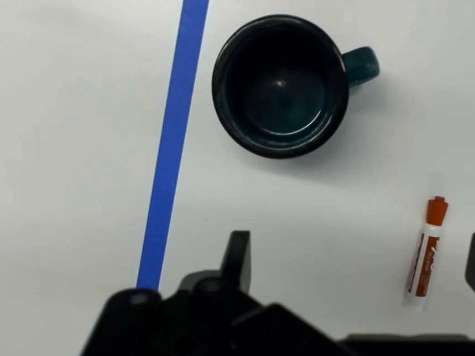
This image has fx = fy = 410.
How far into the scene is the mug @ <281, 90>, counting from the camera? 38.3 cm.
Not the length, the width: how wide is the mug @ <281, 90>? 10.4 cm.
